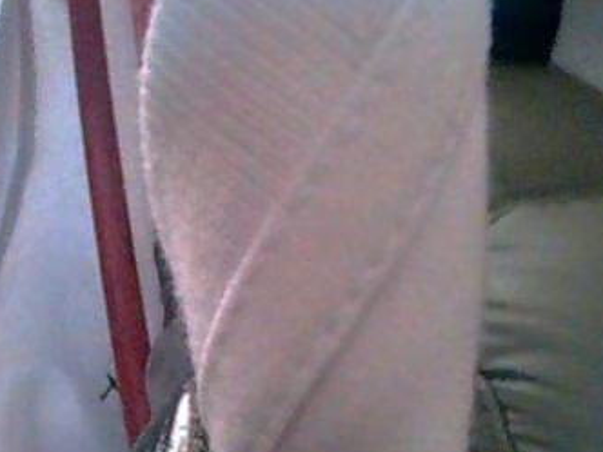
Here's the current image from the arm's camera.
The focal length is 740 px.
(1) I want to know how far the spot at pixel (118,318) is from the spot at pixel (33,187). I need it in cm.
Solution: 3.1 cm
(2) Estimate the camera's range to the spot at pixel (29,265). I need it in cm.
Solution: 12.9 cm
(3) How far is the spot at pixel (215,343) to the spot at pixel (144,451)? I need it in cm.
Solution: 1.7 cm
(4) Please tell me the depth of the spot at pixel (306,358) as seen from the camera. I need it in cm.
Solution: 5.6 cm
